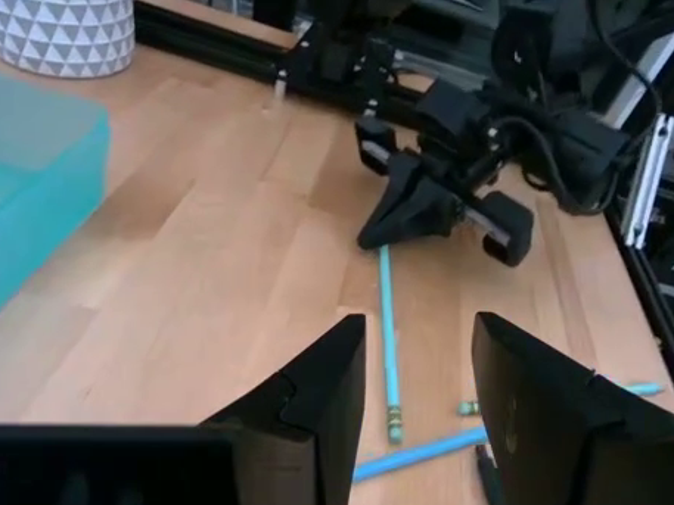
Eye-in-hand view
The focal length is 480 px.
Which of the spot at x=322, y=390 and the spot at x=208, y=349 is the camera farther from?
The spot at x=208, y=349.
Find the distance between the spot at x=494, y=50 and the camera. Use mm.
396 millimeters.
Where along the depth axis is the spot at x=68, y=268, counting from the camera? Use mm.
324 millimeters.
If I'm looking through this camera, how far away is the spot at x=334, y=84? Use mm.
560 millimeters.
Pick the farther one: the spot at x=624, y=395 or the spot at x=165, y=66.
The spot at x=165, y=66.
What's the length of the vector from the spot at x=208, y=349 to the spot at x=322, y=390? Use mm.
248 millimeters.
